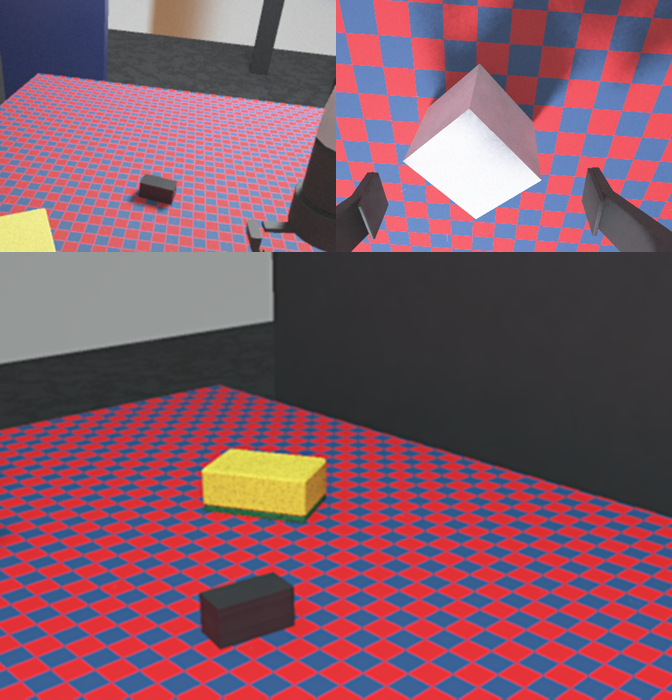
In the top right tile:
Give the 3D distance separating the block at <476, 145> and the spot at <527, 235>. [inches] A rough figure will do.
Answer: 6 inches
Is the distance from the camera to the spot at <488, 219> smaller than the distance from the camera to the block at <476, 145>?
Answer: no
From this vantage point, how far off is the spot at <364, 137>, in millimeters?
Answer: 223 millimeters
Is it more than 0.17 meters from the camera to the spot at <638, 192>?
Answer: yes
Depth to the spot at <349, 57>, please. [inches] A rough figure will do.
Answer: 8 inches
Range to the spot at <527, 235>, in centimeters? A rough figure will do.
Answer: 28 centimeters
